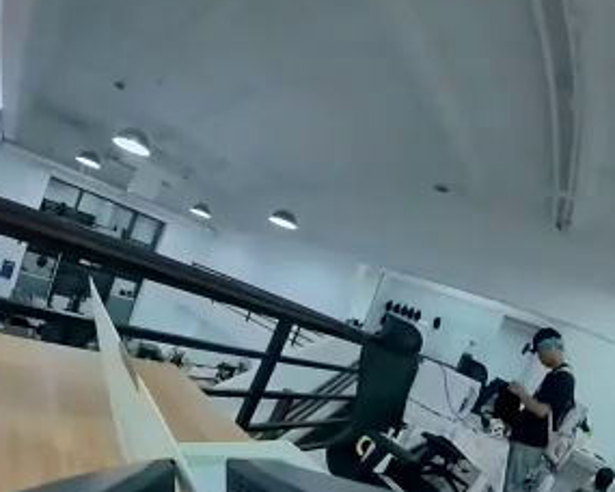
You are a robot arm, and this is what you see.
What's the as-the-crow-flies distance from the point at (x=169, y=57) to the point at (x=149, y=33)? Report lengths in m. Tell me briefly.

About 0.43 metres.

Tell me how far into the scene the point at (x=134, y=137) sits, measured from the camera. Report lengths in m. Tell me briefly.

Roughly 3.66 metres from the viewpoint.

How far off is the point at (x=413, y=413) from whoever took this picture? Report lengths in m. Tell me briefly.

It's about 1.74 metres away.

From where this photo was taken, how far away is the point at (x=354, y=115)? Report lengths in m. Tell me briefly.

That's 4.31 metres.

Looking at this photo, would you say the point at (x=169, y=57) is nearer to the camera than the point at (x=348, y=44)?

No.

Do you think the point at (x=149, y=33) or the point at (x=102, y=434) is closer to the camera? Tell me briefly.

The point at (x=102, y=434) is the nearer one.

